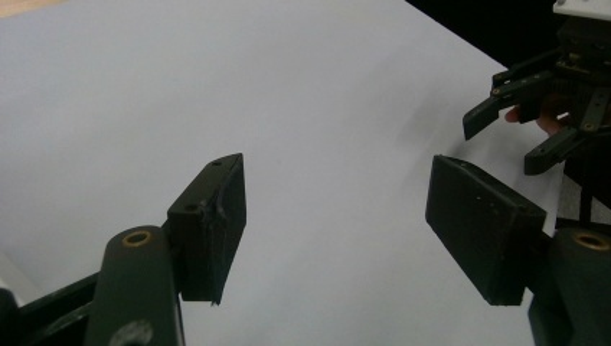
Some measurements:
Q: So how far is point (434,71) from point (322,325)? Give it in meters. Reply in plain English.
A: 0.352 meters or so.
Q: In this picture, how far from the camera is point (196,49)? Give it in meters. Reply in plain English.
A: Close to 0.305 meters.
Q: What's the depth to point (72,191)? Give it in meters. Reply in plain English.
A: It's about 0.203 meters away.
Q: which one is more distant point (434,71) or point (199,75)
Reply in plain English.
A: Looks like point (434,71).
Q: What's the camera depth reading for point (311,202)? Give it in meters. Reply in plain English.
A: The camera is 0.252 meters from point (311,202).
